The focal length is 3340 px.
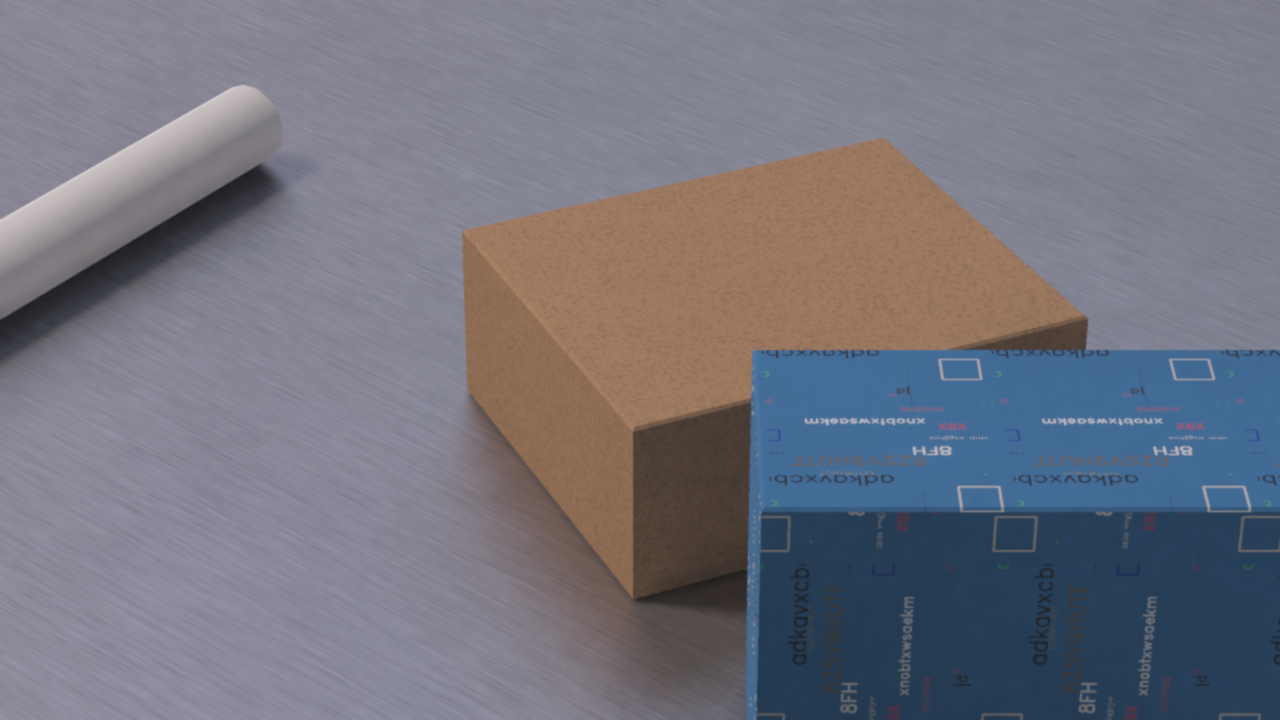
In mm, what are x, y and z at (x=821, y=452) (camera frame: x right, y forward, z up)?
(40, 739, -20)

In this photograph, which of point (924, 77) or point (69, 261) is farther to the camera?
point (924, 77)

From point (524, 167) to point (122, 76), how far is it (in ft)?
0.493

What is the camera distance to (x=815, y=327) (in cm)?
87.2

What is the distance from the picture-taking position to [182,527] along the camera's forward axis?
0.886m

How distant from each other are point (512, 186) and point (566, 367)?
0.194 meters

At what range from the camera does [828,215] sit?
3.030ft

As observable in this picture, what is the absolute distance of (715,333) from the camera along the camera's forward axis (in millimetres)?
869

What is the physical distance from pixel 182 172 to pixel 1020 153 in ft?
0.872

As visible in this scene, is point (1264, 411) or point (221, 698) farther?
point (221, 698)

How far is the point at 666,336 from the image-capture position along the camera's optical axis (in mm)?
868

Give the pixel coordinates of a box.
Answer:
(678, 319)

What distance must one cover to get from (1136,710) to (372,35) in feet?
1.576

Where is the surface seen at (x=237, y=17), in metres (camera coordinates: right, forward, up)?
(-0.139, 1.153, 0.118)

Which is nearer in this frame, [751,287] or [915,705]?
[915,705]

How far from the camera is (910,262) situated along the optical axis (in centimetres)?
90.1

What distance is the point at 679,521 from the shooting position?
0.851m

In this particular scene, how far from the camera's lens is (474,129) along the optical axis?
1081mm
